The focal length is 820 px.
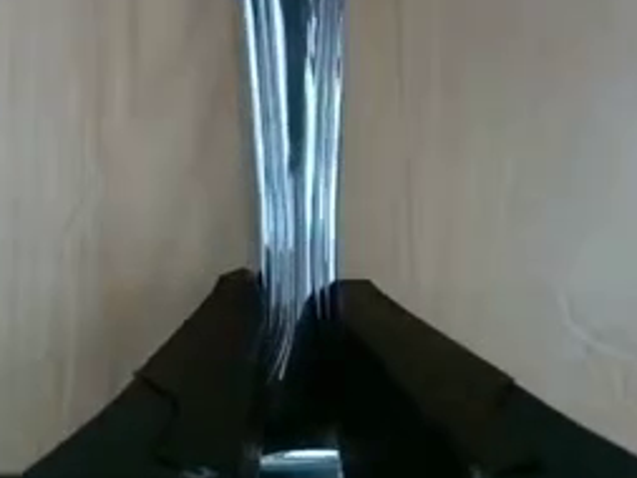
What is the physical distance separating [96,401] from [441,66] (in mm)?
58

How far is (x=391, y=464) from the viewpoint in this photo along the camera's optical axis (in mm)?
79

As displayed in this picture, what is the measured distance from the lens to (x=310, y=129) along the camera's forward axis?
9.9 centimetres

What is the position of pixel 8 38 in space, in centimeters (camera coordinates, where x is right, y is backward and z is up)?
(-3.7, -9.1, 2.4)

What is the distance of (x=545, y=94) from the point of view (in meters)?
0.107

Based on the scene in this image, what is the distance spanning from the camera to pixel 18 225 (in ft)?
0.288

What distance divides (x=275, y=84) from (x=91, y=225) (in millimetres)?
28

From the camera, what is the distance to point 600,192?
10.8 centimetres

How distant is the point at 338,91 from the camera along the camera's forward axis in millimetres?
100

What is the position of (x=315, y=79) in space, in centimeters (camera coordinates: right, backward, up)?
(-0.1, -10.0, 2.0)

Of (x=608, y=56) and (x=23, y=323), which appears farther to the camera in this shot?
(x=608, y=56)

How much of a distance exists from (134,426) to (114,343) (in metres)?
0.025

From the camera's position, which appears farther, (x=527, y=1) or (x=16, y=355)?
(x=527, y=1)

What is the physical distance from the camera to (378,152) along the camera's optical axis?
0.331ft

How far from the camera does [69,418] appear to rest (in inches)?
3.42

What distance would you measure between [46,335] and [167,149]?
2.5 centimetres

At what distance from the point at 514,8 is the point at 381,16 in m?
0.018

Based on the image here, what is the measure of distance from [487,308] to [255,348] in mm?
32

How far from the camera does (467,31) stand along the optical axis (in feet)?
0.347

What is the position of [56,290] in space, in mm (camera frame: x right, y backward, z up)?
(-29, -87, -6)
